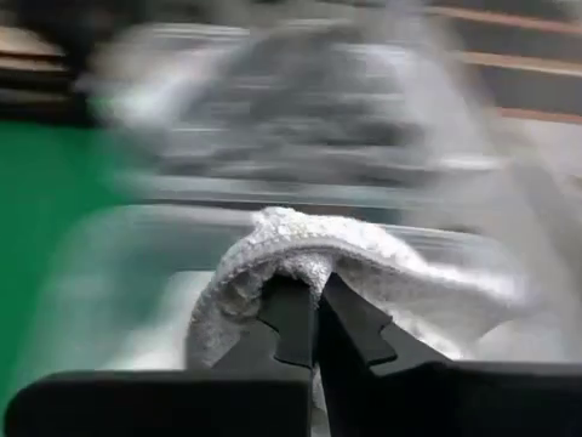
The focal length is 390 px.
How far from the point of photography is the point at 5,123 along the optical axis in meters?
0.43

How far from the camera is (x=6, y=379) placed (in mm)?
284

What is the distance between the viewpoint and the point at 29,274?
1.106 feet

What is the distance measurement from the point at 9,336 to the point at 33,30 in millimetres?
293

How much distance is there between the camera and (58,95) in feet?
1.43

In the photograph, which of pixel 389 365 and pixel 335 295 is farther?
pixel 335 295

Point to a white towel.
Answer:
(300, 248)

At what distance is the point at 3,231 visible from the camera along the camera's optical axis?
1.171ft

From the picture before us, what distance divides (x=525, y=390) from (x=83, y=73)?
1.644 ft

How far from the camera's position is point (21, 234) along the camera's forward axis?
35.8cm

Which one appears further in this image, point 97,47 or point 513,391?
point 97,47

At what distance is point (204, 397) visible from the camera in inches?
1.31

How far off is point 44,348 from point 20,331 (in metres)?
0.03

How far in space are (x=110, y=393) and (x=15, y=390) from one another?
333mm

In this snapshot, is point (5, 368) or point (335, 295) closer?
point (335, 295)

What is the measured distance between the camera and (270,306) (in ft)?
0.27

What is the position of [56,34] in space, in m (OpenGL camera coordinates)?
(-0.238, 0.186, -0.386)

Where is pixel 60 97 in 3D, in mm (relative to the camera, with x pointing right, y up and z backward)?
(-264, 138, -434)
